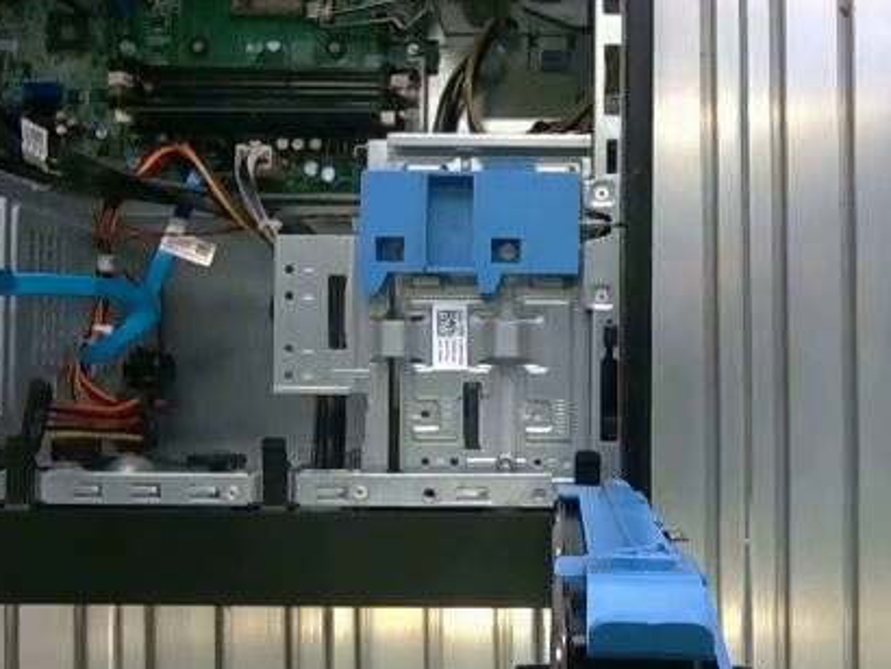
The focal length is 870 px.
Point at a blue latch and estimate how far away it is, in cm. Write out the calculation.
Position in the image: (487, 224)
Edges: (361, 231), (579, 231)
Apparent size = 579 − 361 = 218 px
Physical size ≈ 8.0 cm
Depth = focal length × physical size / apparent size = 870 × 8.0 / 218 = 31.9 cm
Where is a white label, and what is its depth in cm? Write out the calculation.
Position in the image: (450, 316)
Edges: (449, 303), (449, 368)
Apparent size = 368 − 303 = 65 px
Physical size ≈ 2.5 cm
Depth = focal length × physical size / apparent size = 870 × 2.5 / 65 = 33.5 cm
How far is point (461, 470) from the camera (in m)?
0.326
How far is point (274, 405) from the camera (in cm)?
48.7
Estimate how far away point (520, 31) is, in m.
0.477
